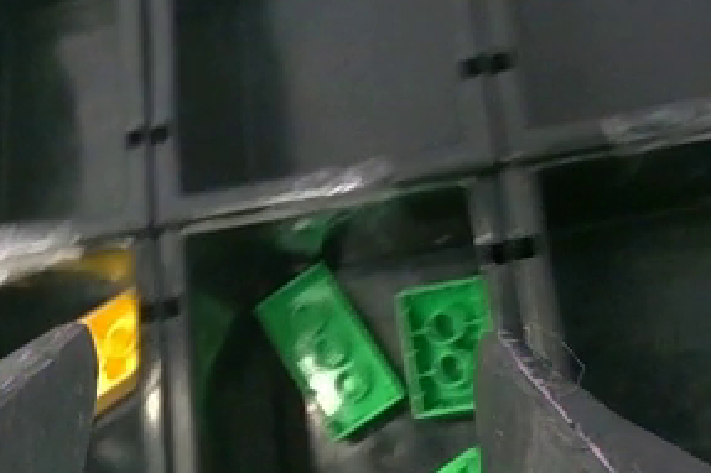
**If the green lego near column 447, row 313 were shoved straight toward the small green brick near column 330, row 352, which way would it slide in the camera's view, right or left?**
left

**If the image were rotated 180 degrees, which side of the small green brick near column 330, row 352 would the green lego near column 447, row 313 be on, left or right?**
left

